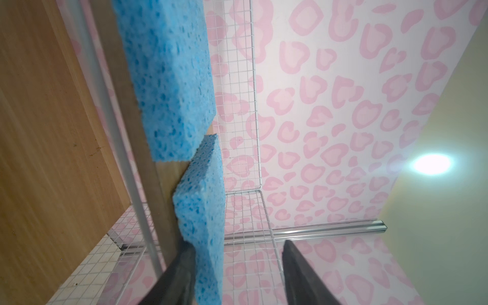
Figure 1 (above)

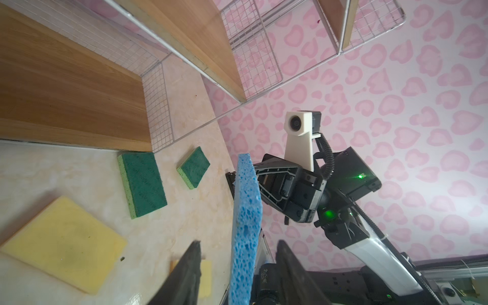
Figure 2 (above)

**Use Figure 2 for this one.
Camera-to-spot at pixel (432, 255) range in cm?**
60.8 cm

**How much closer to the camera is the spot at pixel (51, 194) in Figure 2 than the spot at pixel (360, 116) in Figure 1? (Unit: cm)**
18.7 cm

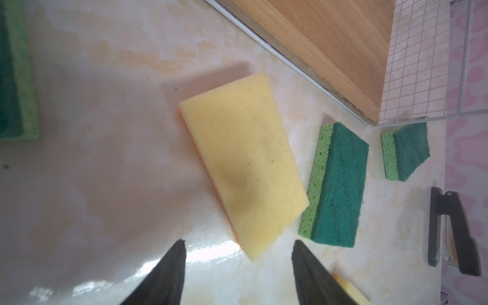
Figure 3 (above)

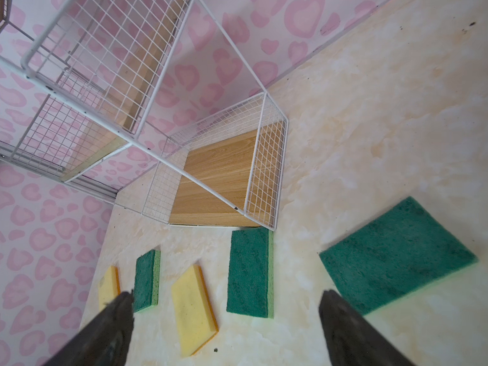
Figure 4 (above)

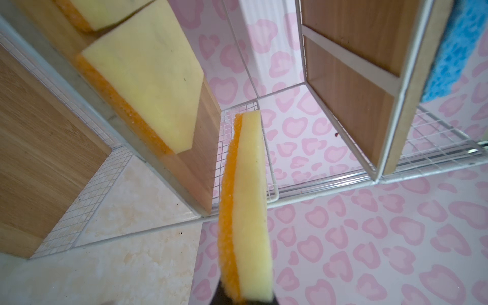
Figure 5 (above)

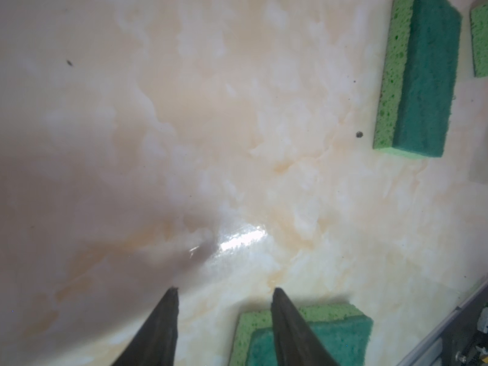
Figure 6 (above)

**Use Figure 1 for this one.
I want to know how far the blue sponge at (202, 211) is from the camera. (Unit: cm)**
8.3 cm

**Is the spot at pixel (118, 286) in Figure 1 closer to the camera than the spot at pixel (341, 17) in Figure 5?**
No

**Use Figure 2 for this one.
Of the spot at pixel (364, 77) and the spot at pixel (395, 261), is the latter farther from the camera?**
No

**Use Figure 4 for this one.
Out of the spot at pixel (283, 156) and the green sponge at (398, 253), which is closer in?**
The green sponge at (398, 253)

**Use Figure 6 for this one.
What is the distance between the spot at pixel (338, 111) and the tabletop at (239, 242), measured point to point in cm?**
11.6 cm

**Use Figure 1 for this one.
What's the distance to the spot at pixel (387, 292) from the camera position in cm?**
49.3 cm

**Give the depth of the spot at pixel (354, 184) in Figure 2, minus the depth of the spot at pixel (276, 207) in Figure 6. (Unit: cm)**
12.9 cm

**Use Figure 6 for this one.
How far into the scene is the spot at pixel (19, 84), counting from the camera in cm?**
7.1 cm

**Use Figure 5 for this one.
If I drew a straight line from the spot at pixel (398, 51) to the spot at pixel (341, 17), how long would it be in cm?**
7.1 cm

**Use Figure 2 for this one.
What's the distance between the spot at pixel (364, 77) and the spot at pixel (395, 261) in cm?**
55.2 cm

